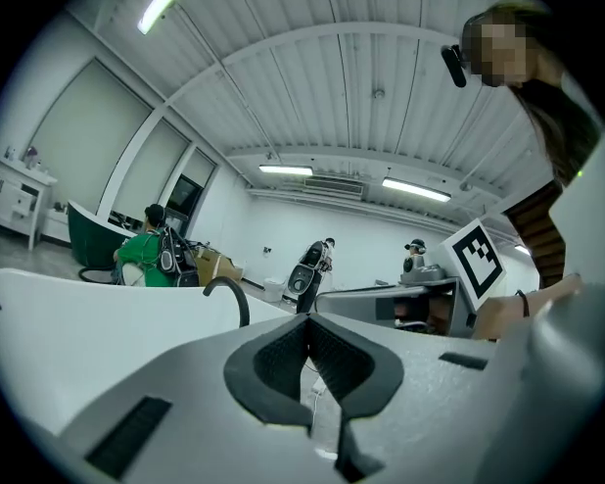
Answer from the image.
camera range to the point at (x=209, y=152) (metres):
2.8
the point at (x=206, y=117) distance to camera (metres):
2.1
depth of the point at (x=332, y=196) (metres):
3.5
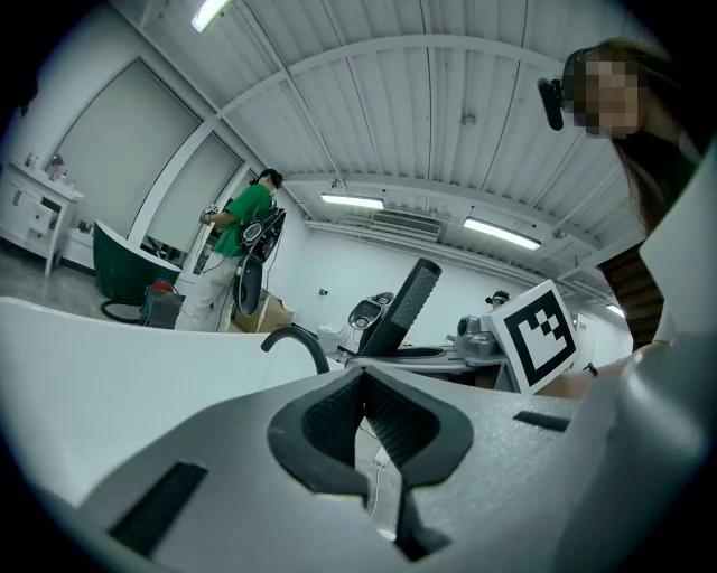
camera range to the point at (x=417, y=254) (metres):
3.6
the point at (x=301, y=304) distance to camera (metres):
4.1
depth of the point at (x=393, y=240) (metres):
3.5
